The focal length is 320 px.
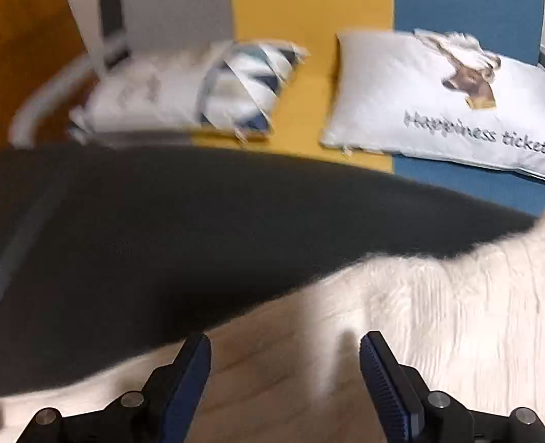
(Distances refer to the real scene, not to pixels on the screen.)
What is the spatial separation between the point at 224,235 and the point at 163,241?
0.041 meters

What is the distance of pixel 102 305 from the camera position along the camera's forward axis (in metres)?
0.170

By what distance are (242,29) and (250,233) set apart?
2.365 feet

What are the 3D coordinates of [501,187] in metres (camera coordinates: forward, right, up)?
(0.434, 0.390, 0.072)

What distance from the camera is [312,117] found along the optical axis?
0.609 m

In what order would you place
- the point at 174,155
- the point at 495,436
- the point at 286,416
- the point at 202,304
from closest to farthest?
the point at 495,436 → the point at 286,416 → the point at 202,304 → the point at 174,155

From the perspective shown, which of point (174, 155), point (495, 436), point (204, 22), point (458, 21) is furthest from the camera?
point (204, 22)

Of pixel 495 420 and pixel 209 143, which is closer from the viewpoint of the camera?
pixel 495 420

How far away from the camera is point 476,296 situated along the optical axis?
0.409 feet

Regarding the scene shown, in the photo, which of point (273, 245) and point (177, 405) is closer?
point (177, 405)

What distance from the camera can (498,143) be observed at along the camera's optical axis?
42.6 cm

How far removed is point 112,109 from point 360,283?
675mm

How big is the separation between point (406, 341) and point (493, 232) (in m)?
0.109

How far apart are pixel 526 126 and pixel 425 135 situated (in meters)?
0.200

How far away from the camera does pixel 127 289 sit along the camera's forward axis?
174 millimetres

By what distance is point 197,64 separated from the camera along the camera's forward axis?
600 mm

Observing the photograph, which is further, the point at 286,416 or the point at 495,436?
the point at 286,416

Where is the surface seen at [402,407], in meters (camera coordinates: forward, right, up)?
(0.065, 0.033, -0.047)

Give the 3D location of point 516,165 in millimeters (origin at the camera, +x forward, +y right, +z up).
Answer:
(428, 427, 115)

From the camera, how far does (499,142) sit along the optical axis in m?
0.426

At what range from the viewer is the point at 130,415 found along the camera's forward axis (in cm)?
6.3

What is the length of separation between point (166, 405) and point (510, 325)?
15.0 centimetres

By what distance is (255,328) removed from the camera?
13.9 cm
